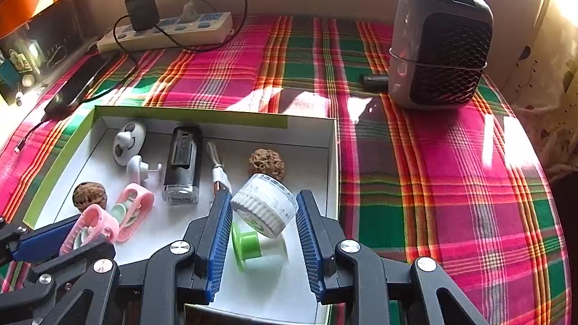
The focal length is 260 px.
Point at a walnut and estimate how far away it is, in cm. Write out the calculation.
Position in the image: (266, 161)
Endpoints: (249, 161), (284, 167)
Apparent size = √((284 - 249)² + (167 - 161)²) = 36 px
Real size ≈ 2.6 cm
Distance from the camera = focal length × real size / apparent size = 260 × 2.6 / 36 = 18.8 cm
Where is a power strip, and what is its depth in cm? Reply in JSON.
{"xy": [212, 28], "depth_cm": 35.9}
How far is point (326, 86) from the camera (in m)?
0.28
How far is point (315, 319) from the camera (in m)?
0.12
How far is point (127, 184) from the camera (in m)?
0.20
